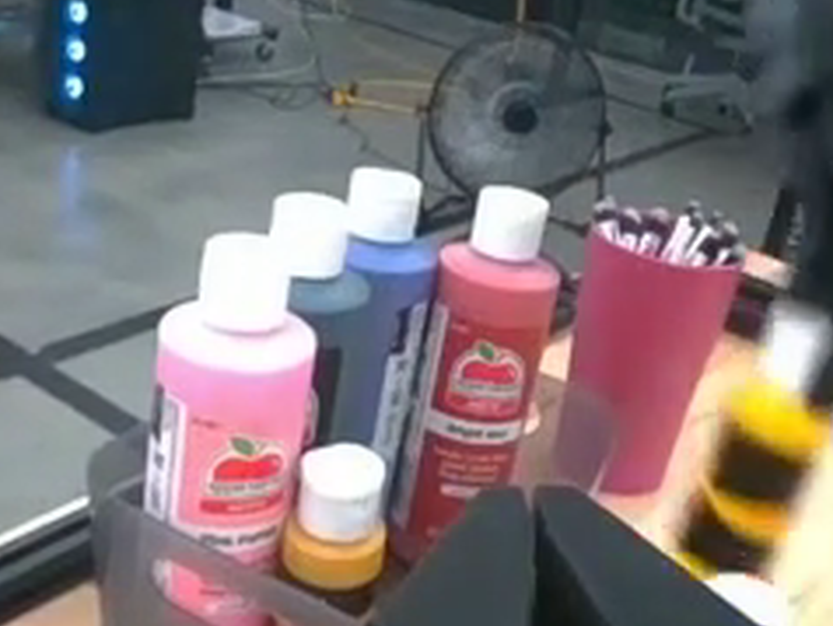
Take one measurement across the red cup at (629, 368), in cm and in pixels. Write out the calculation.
Actual size ≈ 6.3 cm
Endpoints: (571, 354), (697, 385)
Size in pixels = sqrt((697 - 571)^2 + (385 - 354)^2) = 130 px
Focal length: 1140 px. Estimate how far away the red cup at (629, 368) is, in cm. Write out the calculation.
Distance from the camera = focal length * actual size / size in pixels = 1140 * 6.3 / 130 = 55.2 cm
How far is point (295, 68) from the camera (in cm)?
446.1
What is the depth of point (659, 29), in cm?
472.9
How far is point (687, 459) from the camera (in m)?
0.623
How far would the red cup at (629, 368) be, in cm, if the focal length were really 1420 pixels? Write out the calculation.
Distance from the camera = focal length * actual size / size in pixels = 1420 * 6.3 / 130 = 68.8 cm
